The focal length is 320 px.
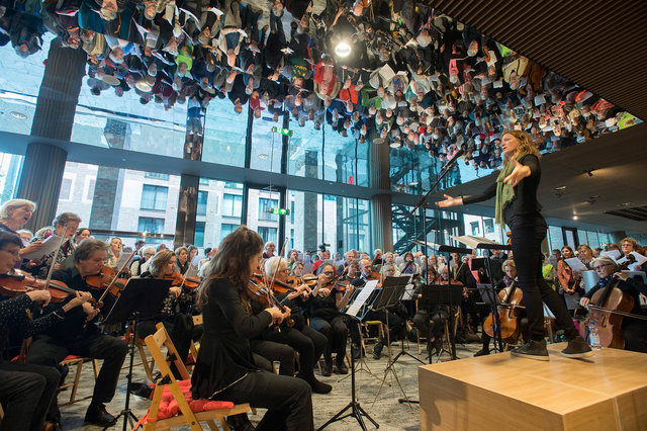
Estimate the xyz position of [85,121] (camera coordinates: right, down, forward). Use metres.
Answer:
(-5.15, -2.02, 7.02)

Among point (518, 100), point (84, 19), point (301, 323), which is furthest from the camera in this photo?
point (518, 100)

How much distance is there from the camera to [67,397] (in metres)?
3.05

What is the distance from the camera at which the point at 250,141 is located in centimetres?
887

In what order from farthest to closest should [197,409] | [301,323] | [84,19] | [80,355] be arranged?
[84,19]
[301,323]
[80,355]
[197,409]

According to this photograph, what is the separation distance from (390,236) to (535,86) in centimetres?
556

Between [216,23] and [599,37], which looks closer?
[599,37]

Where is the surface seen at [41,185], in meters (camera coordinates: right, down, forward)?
(-5.88, -0.62, 6.77)

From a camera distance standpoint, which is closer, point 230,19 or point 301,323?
point 301,323

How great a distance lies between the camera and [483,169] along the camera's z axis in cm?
952

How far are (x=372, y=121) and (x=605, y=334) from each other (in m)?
8.06

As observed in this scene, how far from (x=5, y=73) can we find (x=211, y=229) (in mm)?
5212

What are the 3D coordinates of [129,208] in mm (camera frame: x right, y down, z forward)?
(-4916, -167, 8234)

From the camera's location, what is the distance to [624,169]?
8.45m

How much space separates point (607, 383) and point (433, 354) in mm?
3385

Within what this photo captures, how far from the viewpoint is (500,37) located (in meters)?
2.65

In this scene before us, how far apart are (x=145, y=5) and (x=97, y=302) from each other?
4318 millimetres

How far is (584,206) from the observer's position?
11961 mm

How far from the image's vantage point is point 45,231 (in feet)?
14.2

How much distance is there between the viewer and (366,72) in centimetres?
689

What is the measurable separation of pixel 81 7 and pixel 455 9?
5.56 meters

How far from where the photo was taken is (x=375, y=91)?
8.02m

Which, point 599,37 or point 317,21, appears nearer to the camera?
point 599,37
